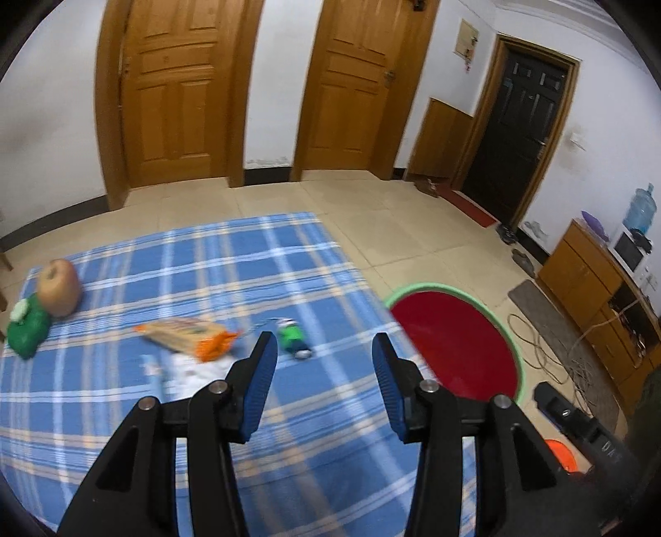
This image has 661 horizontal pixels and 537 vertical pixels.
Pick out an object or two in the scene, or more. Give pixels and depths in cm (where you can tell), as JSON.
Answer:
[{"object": "green bag", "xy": [27, 332]}, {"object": "wooden cabinet", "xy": [594, 281]}, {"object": "small green toy", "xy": [291, 337], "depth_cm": 22.4}, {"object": "apple", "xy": [57, 287]}, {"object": "orange snack wrapper", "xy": [190, 332], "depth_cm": 17.8}, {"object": "blue checked table", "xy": [206, 281], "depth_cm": 27.6}]

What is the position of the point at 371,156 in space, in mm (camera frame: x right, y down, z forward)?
(408, -1107, 2204)

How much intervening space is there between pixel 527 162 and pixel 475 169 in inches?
26.75

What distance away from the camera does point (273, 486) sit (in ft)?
0.46

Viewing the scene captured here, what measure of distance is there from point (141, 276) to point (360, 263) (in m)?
1.06

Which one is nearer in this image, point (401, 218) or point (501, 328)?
point (501, 328)

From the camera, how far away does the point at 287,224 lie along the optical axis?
1.280ft

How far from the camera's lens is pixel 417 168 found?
226.2 centimetres

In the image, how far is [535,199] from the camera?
1712 mm

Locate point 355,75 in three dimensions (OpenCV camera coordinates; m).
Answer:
(0.213, -1.556, 1.546)

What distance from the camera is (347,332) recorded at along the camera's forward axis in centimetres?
26.3

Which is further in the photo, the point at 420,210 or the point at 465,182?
the point at 465,182

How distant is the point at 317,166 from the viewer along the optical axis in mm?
2026

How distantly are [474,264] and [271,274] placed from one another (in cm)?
154.4

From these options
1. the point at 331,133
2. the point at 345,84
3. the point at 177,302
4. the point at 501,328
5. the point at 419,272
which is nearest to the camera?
the point at 177,302

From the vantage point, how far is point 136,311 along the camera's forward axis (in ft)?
0.73

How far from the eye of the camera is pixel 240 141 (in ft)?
4.60

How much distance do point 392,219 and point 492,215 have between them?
146.8 cm
